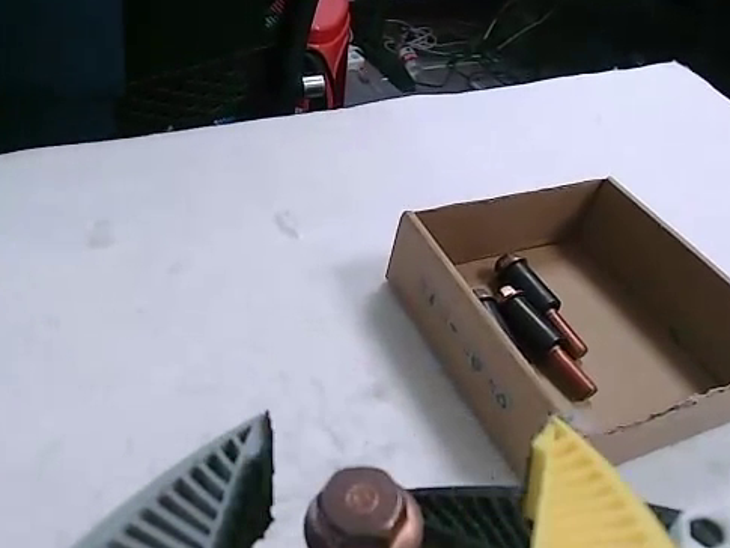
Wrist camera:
<question>Pixel (185, 350) is how far from the camera? Answer in m.</question>
<answer>0.338 meters</answer>
<question>Given 0.2 meters, is pixel (101, 497) nearer the camera than that? True or false?</question>
<answer>false</answer>
<question>Which is the more distant of pixel (572, 351) and pixel (12, 166)?</question>
<answer>pixel (12, 166)</answer>
<question>Give me the range from the camera to pixel (36, 15). Answer in m.</question>
<answer>0.438 meters</answer>
